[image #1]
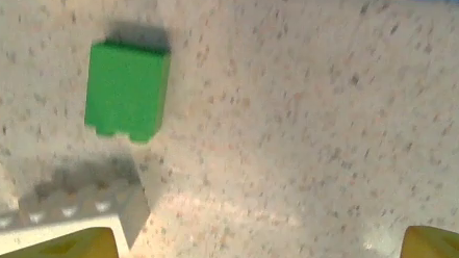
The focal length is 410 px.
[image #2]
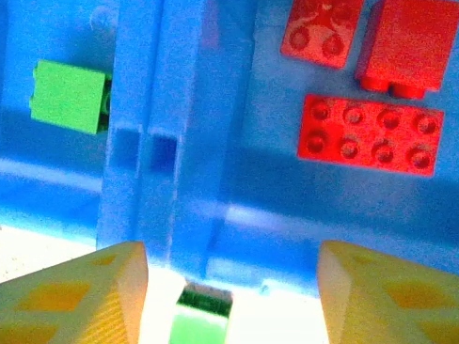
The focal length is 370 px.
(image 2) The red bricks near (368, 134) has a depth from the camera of 17.3 centimetres.
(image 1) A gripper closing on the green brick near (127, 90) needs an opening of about 3.3 centimetres.
